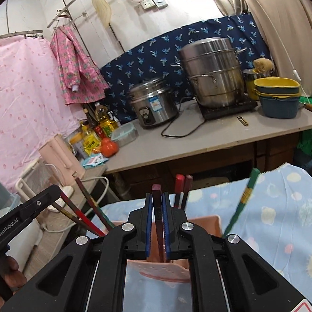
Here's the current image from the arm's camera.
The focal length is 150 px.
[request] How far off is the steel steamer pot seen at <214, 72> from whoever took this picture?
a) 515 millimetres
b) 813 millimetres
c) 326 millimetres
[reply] a
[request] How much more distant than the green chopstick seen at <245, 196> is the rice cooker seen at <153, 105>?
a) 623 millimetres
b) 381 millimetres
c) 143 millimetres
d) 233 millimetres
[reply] a
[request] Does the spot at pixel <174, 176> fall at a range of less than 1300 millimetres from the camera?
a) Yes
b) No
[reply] a
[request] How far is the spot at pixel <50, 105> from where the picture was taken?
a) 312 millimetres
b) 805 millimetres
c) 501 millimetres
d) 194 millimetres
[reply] b
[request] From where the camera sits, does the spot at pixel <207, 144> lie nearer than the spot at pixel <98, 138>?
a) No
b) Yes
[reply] b
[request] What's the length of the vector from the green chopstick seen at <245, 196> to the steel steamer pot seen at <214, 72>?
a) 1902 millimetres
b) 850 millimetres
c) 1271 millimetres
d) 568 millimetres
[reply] d
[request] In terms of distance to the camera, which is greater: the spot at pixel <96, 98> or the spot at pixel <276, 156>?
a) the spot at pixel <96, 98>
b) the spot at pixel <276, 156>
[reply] a
